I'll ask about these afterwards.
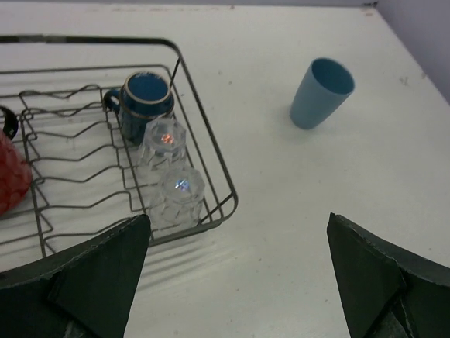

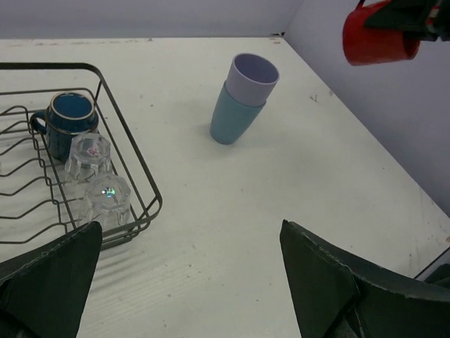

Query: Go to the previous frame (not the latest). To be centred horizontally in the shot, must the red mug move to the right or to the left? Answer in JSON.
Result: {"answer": "right"}
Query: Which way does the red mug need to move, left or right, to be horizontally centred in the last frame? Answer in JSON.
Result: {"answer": "left"}
